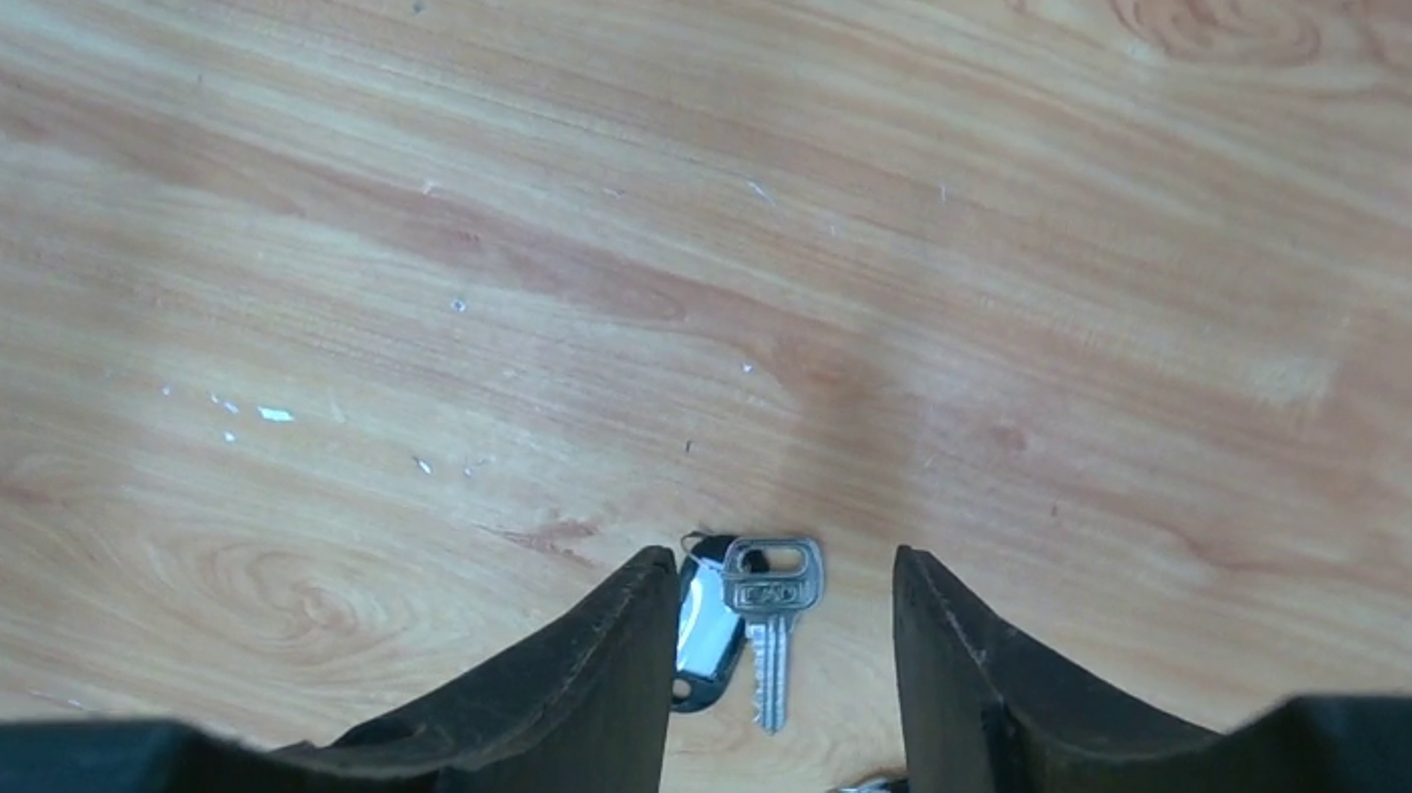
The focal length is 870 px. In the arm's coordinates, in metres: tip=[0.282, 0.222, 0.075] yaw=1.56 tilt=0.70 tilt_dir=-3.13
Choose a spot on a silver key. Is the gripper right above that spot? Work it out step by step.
Silver key: pixel (772, 594)
Spot straight below the gripper: (769, 493)
Offset right in the picture ≈ 0.000 m
Offset up in the picture ≈ -0.025 m
Picture right, in the arm's axes = (cos(yaw), sin(yaw)) = (cos(1.56), sin(1.56)) = (0.011, 1.000)
Picture up, in the arm's axes = (-sin(yaw), cos(yaw)) = (-1.000, 0.011)
Move = offset right × picture right + offset up × picture up = 0.000 × (0.011, 1.000) + (-0.025) × (-1.000, 0.011) = (0.025, 0.000) m
Target = tip + move = (0.282, 0.222) + (0.025, 0.000) = (0.307, 0.222) m
Length of the move = √(0.025² + 0.000²) = 0.025 m
Lined up (within 0.02 m)? 0.025 ≥ 0.02, so no
